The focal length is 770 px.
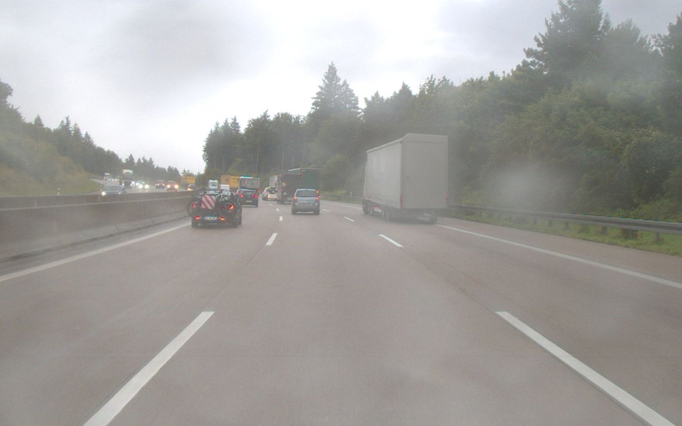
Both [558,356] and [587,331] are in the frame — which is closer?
[558,356]

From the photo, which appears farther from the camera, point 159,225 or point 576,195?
point 576,195

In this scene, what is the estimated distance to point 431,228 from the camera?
33.2m

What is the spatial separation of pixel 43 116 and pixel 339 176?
74.3 feet

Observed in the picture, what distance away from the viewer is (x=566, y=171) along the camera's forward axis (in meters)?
44.7

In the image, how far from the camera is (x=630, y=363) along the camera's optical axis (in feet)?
23.1

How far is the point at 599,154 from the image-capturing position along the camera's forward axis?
122 feet

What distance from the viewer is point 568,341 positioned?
8.14 metres

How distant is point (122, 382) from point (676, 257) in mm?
15915

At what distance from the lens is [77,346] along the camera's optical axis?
25.9 feet

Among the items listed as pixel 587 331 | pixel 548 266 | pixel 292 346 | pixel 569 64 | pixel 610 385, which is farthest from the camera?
pixel 569 64

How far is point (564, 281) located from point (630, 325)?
14.8 ft

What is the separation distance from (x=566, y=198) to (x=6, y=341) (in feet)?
130

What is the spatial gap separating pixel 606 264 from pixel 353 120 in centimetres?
2112

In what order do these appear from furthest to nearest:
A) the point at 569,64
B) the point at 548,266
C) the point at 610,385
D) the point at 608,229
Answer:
the point at 569,64 → the point at 608,229 → the point at 548,266 → the point at 610,385

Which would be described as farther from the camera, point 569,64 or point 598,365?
point 569,64

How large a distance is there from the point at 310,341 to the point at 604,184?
32793 millimetres

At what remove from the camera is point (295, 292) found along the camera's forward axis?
12.0 metres

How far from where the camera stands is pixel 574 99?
141 ft

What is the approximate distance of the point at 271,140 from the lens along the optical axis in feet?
94.2

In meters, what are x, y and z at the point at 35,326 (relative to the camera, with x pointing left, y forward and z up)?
(3.51, 8.92, -1.24)

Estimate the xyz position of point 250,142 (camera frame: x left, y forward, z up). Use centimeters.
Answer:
(335, 2861, 250)

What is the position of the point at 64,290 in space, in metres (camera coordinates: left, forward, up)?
(4.33, 12.16, -1.15)
